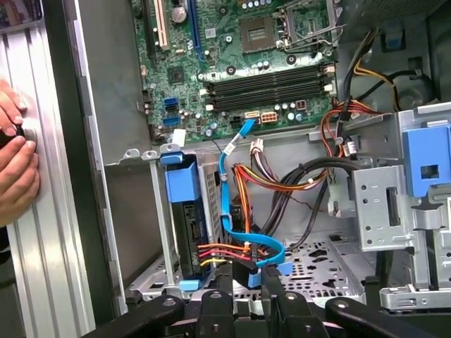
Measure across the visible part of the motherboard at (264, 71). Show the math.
Real span ≈ 24.4 cm
Edges: (140, 71), (335, 71)
Span in pixels = 335 - 140 = 195 px
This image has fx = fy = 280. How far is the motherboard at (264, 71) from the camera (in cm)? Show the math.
Depth = focal length * real span / span in pixels = 280 * 24.4 / 195 = 35.0 cm
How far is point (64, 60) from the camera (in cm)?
21.9
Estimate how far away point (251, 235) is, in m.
0.262
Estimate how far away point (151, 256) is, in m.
0.333
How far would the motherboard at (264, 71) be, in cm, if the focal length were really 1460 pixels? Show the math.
Depth = focal length * real span / span in pixels = 1460 * 24.4 / 195 = 182.7 cm
